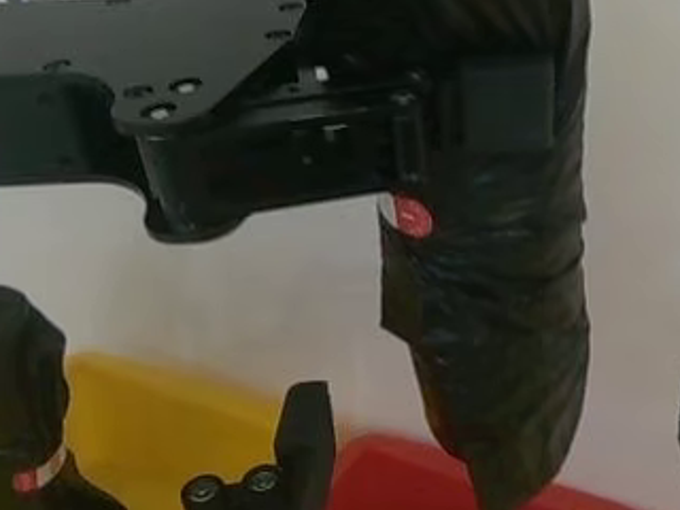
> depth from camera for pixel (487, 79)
15.1 cm
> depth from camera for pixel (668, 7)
27.3 cm
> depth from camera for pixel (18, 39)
18.2 cm
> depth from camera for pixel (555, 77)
15.4 cm
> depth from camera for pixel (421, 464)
39.9 cm
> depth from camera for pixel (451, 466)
39.7 cm
